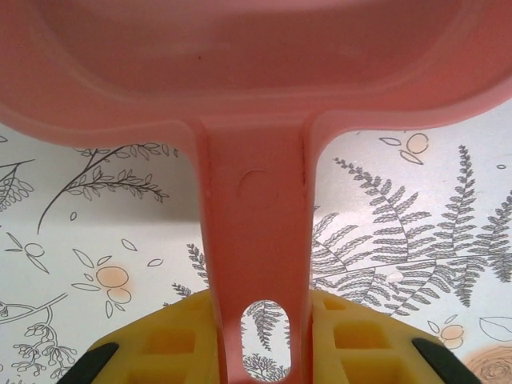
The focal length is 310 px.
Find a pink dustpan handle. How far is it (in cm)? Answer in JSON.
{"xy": [257, 184], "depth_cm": 6.7}
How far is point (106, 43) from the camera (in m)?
0.090
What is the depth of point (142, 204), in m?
0.112
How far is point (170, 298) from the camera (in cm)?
13.2
